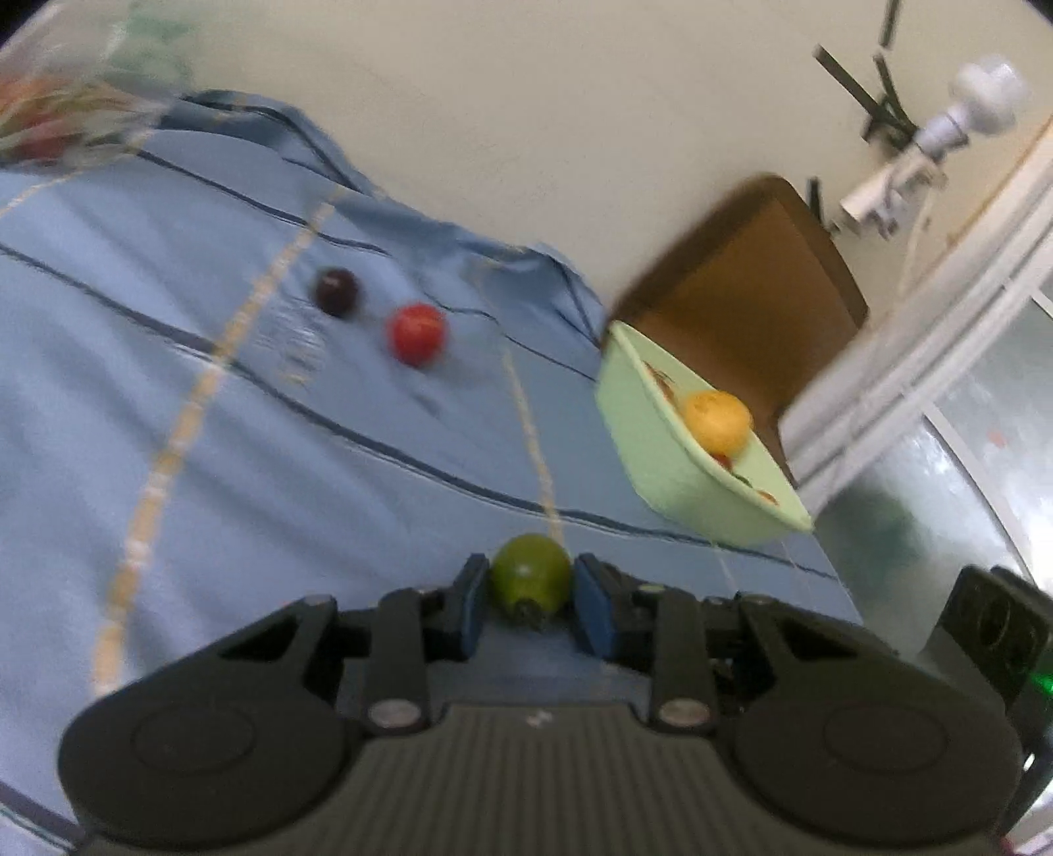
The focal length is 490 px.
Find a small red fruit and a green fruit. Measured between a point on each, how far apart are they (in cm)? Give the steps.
Small red fruit: at (414, 328), depth ~ 21.2 cm
Green fruit: at (532, 571), depth ~ 14.8 cm
Offset across the image ~ 10.7 cm
Depth offset = 21.2 - 14.8 = 6.4 cm
Straight-line distance = sqrt(offset across the image**2 + depth offset**2) = sqrt(10.7**2 + 6.4**2) = 12.5 cm
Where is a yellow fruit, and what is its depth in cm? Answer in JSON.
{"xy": [718, 420], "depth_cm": 37.3}
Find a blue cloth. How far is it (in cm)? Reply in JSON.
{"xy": [356, 479], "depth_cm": 15.9}
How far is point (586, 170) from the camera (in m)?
0.37
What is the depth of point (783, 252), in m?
0.45
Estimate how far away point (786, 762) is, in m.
0.04
